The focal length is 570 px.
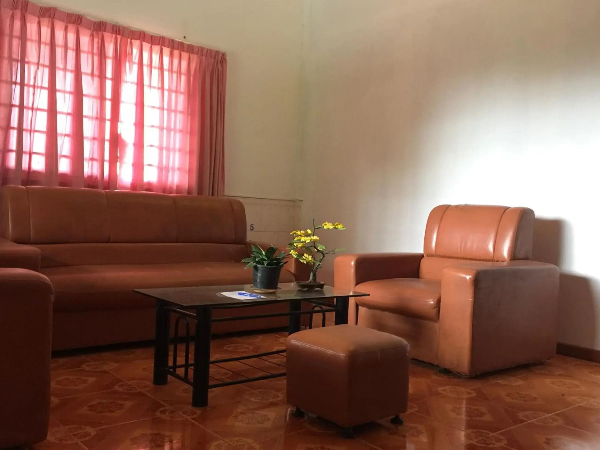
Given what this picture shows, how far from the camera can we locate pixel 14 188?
3.65 m

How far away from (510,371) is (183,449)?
207 cm

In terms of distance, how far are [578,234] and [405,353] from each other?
6.49 ft

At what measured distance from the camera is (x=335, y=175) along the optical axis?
5.61 meters

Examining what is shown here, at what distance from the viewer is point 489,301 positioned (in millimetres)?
3044

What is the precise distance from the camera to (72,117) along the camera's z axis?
4313 millimetres

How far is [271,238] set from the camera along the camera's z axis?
575cm

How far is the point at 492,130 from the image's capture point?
13.8ft

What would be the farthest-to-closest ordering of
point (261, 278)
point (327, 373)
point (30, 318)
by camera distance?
point (261, 278) → point (327, 373) → point (30, 318)

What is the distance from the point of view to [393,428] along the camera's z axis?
2.29 m

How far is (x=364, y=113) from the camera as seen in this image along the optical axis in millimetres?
5312

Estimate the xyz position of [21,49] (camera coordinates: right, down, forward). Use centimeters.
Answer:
(-196, -124, 400)

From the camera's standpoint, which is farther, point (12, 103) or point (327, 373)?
point (12, 103)

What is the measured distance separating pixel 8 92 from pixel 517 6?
3653 millimetres

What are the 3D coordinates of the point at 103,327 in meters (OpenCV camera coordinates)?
(-1.14, 0.60, 3.29)

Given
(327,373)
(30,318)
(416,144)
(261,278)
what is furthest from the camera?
(416,144)

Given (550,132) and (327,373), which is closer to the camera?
(327,373)

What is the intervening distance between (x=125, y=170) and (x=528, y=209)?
3.07m

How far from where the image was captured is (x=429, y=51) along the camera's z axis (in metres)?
4.72

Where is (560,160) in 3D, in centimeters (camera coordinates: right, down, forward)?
(173, -43, 380)

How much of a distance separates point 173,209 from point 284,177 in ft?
5.94

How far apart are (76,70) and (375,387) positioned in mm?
3390

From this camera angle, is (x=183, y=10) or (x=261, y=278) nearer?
(x=261, y=278)
